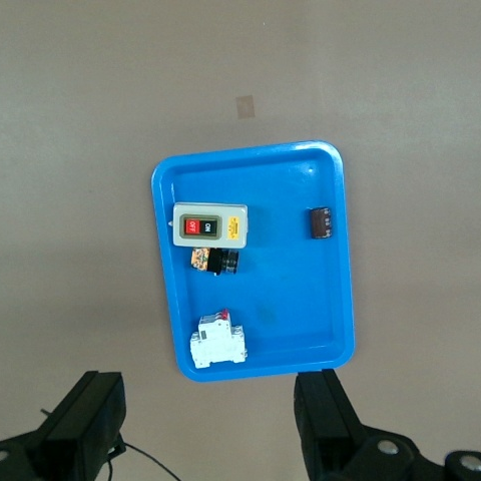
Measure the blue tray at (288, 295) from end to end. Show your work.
Actual size ≈ 32.9 cm
Opposite edges: (244, 148), (268, 374)
Apparent size = sqrt((268 - 244)^2 + (374 - 148)^2) = 227 px
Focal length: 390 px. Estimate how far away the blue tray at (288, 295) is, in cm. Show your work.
Distance from the camera = focal length * actual size / apparent size = 390 * 32.9 / 227 = 56.5 cm
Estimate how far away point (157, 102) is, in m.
0.541
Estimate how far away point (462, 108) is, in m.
0.541
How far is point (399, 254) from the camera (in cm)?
57.6
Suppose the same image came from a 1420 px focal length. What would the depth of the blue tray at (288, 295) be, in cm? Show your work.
Distance from the camera = focal length * actual size / apparent size = 1420 * 32.9 / 227 = 205.8 cm
